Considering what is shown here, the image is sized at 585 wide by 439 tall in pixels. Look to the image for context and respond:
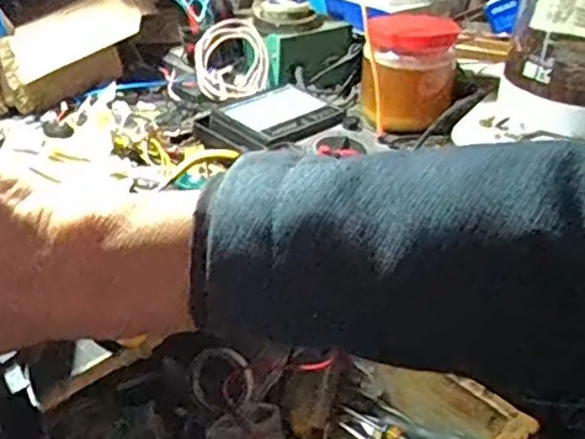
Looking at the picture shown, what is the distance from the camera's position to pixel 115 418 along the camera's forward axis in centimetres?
61.2

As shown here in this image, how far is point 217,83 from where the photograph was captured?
80.2 centimetres

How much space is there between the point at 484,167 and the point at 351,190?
0.165ft

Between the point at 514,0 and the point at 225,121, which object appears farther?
the point at 514,0

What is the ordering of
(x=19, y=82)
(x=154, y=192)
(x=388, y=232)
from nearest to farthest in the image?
(x=388, y=232) → (x=154, y=192) → (x=19, y=82)

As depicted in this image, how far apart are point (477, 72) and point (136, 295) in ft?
2.123

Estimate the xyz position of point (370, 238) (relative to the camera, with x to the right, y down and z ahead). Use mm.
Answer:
(28, 7, 270)

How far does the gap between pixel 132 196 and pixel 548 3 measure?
0.534m

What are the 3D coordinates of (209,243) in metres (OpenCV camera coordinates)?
(-0.031, 0.009, 0.273)

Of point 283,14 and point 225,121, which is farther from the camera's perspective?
point 283,14

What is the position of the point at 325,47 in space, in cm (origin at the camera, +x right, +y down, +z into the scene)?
(3.8, -20.0, 83.4)

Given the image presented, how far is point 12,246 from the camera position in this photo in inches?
10.72

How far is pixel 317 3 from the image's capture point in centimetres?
94.7

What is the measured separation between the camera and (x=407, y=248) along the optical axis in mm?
267

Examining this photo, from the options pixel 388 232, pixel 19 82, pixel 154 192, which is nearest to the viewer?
pixel 388 232

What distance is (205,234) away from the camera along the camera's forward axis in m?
0.275

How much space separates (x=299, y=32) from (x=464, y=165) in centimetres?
57.4

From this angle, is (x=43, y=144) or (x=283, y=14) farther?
(x=283, y=14)

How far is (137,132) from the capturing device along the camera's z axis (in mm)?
708

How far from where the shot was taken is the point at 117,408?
61.5cm

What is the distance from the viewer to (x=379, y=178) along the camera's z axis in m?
0.280

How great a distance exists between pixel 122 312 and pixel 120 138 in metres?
0.453

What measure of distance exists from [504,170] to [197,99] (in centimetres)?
56.8
